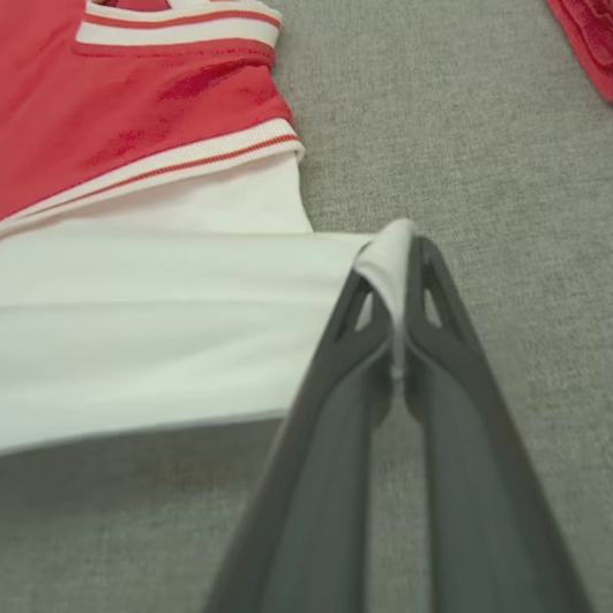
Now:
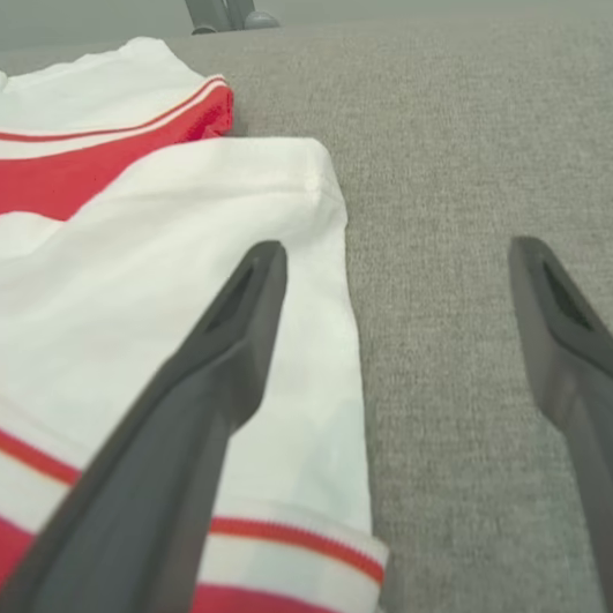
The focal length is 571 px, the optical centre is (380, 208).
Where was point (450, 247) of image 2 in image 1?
out of view
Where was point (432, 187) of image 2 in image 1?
out of view
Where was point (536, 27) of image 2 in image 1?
out of view
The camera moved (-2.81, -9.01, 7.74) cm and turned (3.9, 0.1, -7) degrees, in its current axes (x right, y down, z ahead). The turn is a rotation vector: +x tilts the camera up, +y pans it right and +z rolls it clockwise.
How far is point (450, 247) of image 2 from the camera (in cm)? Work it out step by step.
Match in image 1: out of view, so can't triangulate
Depth ~ 17.9 cm
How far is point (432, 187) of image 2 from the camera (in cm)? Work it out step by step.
Match in image 1: out of view, so can't triangulate
Depth ~ 19.9 cm
